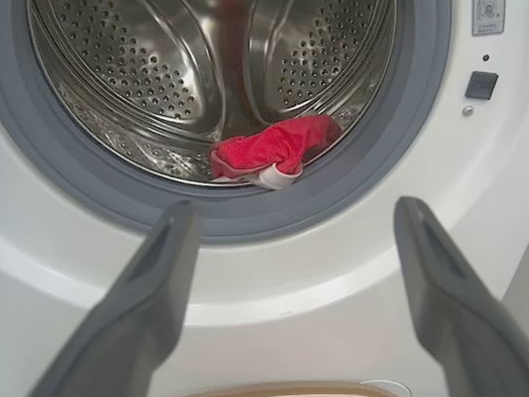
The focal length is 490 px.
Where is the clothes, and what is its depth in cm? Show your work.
Location: (275, 147)
Endpoints: (214, 176), (341, 134)
Apparent size = √((341 − 214)² + (176 − 134)²) = 134 px
True size ≈ 13.5 cm
Depth = focal length × true size ÷ apparent size = 490 × 13.5 ÷ 134 = 49.4 cm
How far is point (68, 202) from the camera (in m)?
0.392
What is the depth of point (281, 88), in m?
0.746
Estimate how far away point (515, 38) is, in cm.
37.7
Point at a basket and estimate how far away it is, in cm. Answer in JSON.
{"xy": [275, 394], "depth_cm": 50.1}
